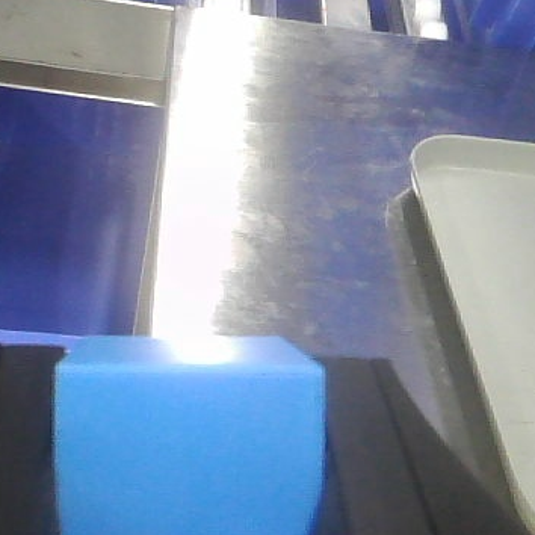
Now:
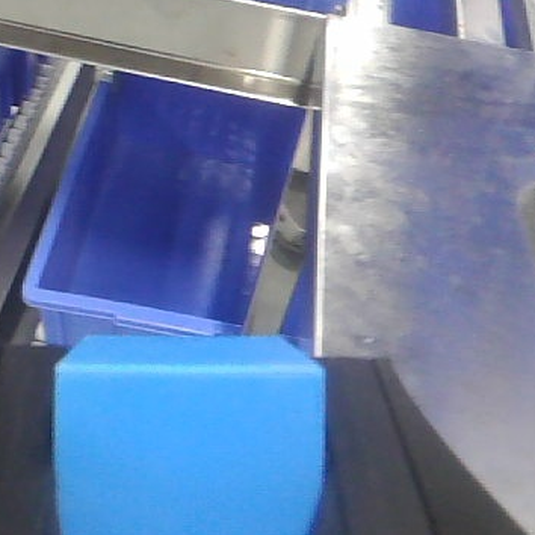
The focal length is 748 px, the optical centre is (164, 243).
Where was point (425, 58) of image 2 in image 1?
[283, 51]
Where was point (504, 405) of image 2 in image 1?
hidden
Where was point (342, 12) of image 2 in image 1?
[196, 1]
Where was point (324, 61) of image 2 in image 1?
[169, 63]
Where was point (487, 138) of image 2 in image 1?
[351, 143]
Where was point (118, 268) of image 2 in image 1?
[5, 282]
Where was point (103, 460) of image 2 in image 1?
moved
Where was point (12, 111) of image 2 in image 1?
out of view
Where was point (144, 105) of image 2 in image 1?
[20, 101]
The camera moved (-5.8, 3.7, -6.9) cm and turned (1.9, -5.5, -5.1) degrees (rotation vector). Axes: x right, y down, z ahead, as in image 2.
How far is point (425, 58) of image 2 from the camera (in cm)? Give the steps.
Match in image 1: (283, 51)
Lens distortion: small
Corrected for the turn = (283, 51) rotated by (-1.9, 5.5, 5.1) degrees = (373, 88)
Shift in x = 373 - 425 = -52 px
Pixels from centre = 373 - 164 = 209 px
Depth = (focal length * move right - pixels from centre * move ahead) / shift = (748 * (-5.8) - 209 * (-6.9)) / (-52) = (-4338.4 - (-1442.1)) / (-52) = -2896.3 / (-52) = 55.7 cm
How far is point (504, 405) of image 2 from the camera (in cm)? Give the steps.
Match in image 1: hidden, so can't triangulate
Depth by eye ~ 34.4 cm
